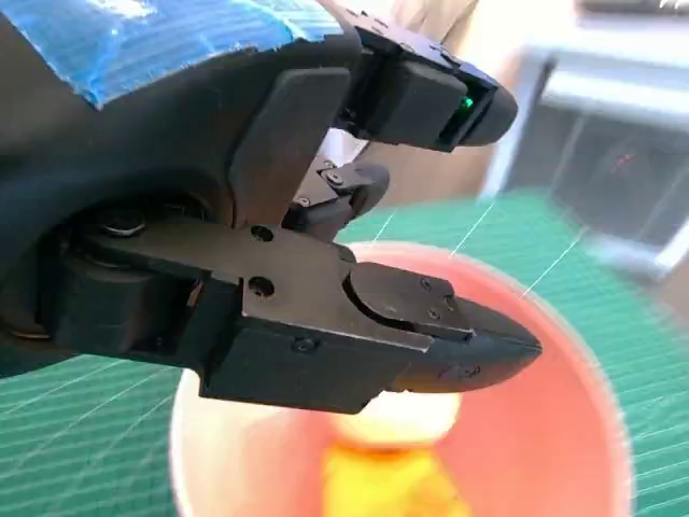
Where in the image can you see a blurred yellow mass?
(398, 474)

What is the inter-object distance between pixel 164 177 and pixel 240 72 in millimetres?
18

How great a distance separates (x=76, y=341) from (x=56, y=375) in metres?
0.30

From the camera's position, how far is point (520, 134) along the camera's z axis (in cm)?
107.9

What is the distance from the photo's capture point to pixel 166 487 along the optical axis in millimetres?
249

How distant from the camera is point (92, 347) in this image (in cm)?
6.2

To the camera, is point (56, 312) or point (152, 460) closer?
point (56, 312)

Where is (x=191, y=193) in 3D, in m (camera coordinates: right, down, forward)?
(-0.024, -0.011, 0.066)

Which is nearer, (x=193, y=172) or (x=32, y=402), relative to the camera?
(x=193, y=172)

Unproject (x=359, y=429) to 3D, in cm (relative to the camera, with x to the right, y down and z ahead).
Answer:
(0.8, 8.5, 21.3)

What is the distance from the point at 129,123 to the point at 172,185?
12 millimetres

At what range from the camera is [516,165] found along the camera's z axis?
3.766 feet

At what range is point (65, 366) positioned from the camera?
1.013ft

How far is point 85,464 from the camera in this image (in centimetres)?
25.8

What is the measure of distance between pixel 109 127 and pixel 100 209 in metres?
0.01

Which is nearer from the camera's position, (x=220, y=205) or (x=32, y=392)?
(x=220, y=205)

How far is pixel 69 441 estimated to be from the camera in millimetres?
268

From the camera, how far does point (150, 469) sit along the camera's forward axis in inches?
10.11
